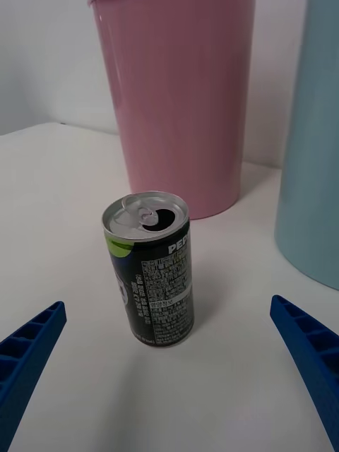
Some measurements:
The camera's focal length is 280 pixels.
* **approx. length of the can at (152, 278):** 112 millimetres
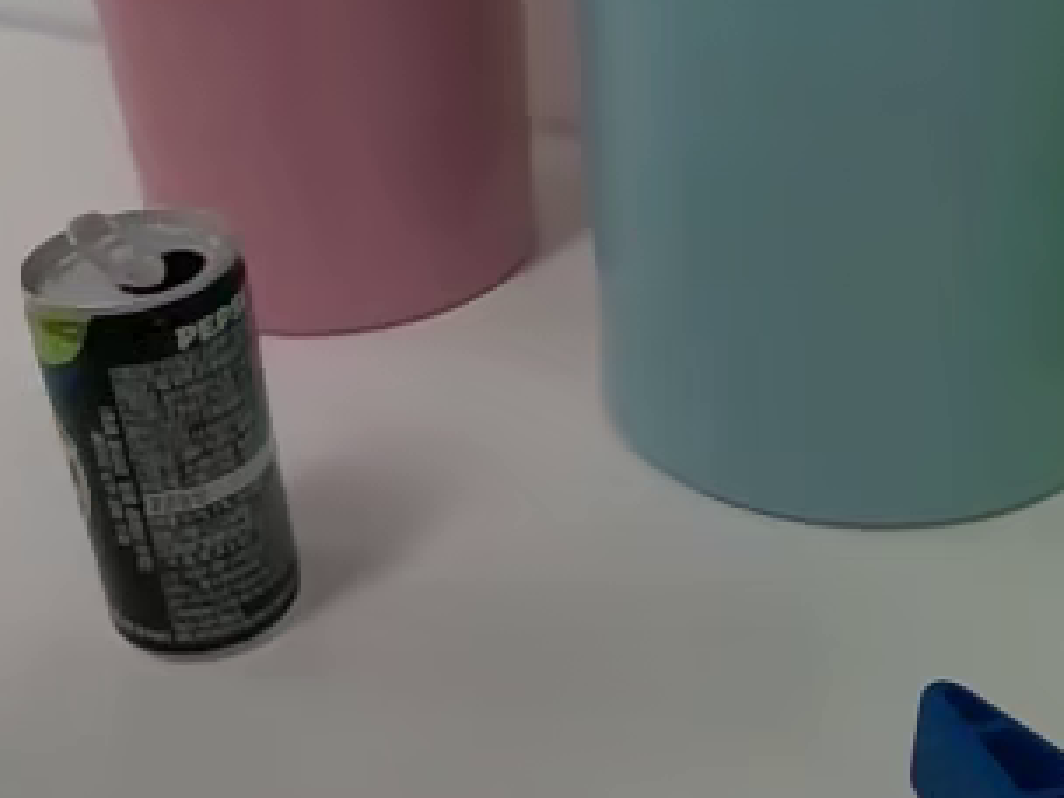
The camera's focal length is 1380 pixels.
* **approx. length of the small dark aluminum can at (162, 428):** 113 millimetres
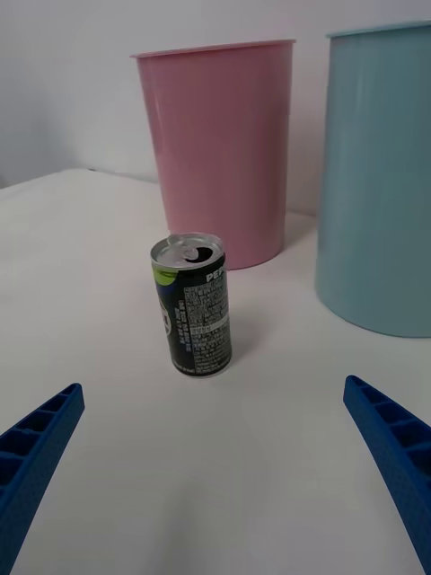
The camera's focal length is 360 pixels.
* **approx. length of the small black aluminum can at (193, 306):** 112 millimetres
